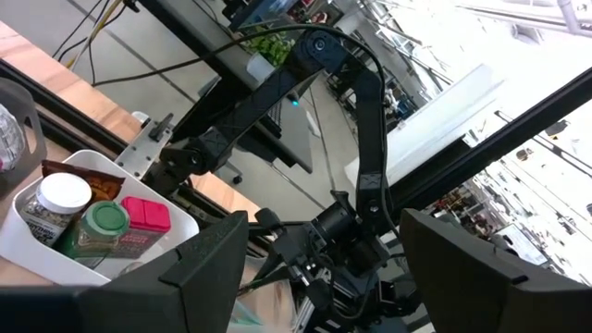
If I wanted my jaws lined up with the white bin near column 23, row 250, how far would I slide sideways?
Should be 12.0 inches left.
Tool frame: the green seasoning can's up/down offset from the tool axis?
Shift 5.0 inches down to line up.
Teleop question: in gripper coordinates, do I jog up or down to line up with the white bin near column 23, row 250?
It's down in the gripper's frame.
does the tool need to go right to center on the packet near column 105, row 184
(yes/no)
No.
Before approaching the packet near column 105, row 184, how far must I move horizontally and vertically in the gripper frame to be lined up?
Move the gripper 9.3 inches left and 3.2 inches down.
